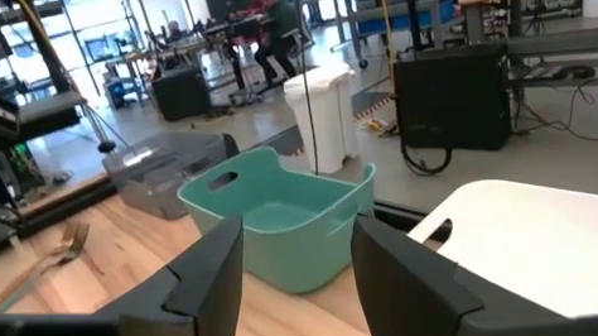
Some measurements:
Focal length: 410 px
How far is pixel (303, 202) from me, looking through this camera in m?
0.51 m
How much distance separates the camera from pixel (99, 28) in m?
4.84 m
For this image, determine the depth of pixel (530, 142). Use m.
2.38 m
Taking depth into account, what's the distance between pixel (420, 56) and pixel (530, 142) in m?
0.77 m
